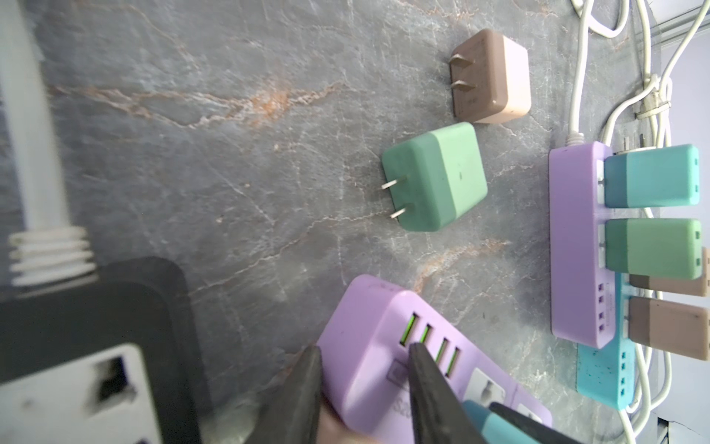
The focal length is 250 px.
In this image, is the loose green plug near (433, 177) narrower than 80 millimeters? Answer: Yes.
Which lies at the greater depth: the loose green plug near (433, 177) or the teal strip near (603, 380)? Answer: The teal strip is further.
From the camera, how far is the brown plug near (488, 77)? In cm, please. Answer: Maybe 13.8 centimeters.
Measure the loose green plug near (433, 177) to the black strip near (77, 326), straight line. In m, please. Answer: That's roughly 0.115 meters.
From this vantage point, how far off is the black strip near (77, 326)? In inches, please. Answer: 2.0 inches, roughly.
